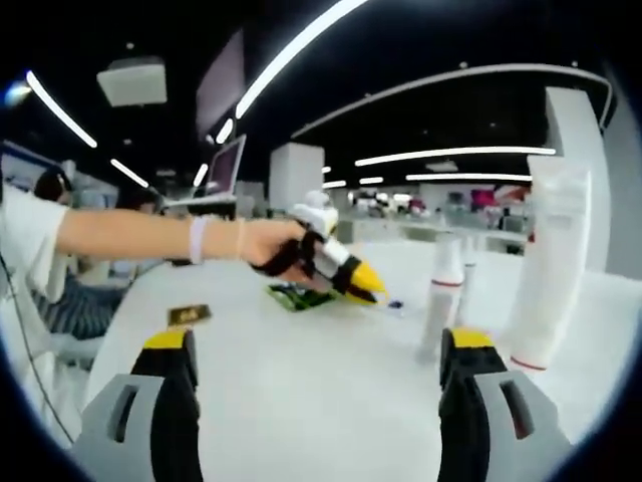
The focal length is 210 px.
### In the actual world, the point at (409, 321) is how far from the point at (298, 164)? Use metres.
4.681 m

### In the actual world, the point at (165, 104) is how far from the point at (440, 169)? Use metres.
5.912 m

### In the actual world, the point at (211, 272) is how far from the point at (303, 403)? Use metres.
0.396 m

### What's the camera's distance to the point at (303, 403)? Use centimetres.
12.5 cm

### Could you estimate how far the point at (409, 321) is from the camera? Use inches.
9.7 in

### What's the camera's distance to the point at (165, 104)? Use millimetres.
2122 mm

